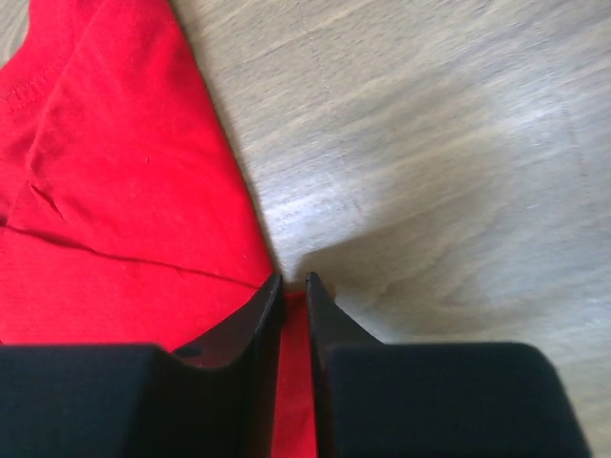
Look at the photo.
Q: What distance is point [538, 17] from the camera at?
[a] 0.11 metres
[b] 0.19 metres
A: [a]
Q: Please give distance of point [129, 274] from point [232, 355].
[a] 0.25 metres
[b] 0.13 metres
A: [b]
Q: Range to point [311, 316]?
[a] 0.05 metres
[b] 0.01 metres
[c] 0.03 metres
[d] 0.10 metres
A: [d]
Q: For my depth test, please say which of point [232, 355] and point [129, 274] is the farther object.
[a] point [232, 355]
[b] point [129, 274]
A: [b]
